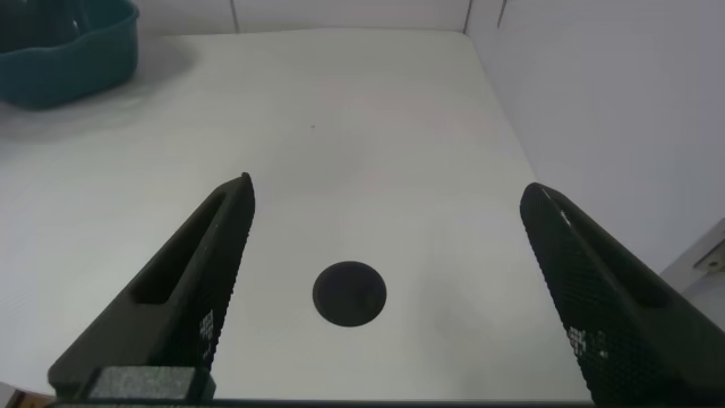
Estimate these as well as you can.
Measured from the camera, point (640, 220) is twenty-six centimetres away.
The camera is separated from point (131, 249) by thirty-one centimetres.
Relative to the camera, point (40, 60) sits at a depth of thirty-nine centimetres.
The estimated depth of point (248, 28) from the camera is sixty-two centimetres.
